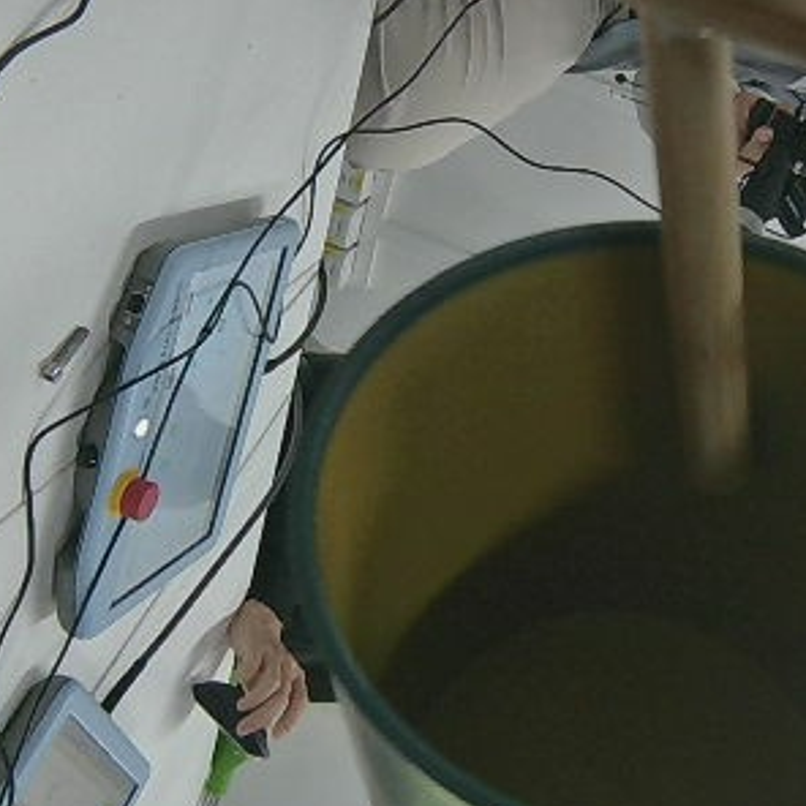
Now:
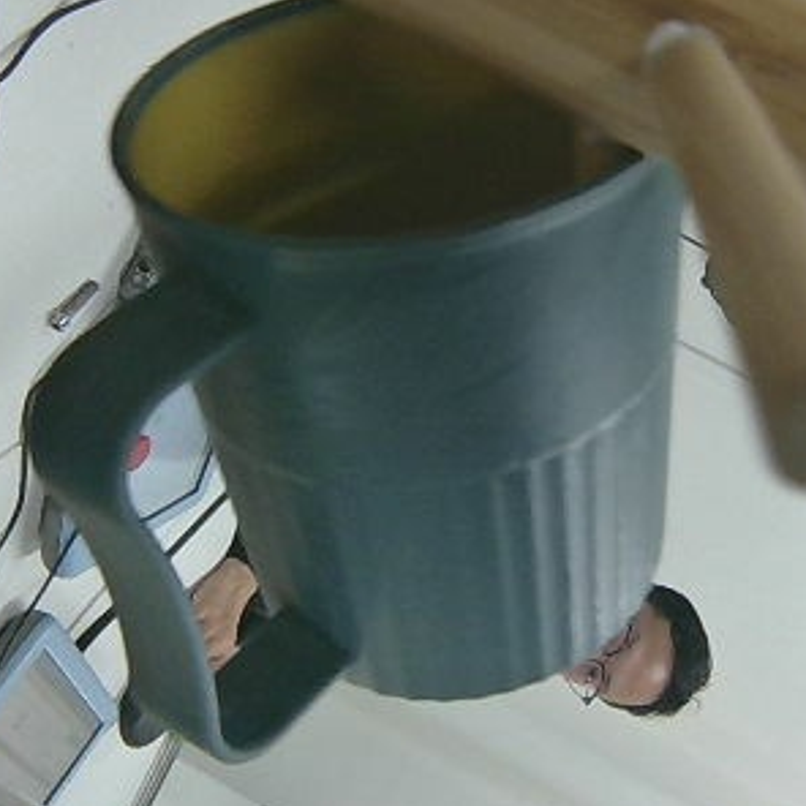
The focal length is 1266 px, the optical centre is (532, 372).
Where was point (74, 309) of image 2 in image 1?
[66, 357]
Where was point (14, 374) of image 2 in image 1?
[10, 431]
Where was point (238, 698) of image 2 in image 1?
moved
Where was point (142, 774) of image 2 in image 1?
out of view
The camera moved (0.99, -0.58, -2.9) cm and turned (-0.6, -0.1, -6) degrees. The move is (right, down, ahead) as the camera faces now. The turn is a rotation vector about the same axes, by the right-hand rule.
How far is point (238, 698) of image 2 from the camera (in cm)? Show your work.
In image 1: it moved, so can't triangulate
Depth by eye ≈ 18.8 cm
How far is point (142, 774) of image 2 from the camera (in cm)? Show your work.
In image 1: out of view, so can't triangulate
Depth by eye ≈ 152.9 cm
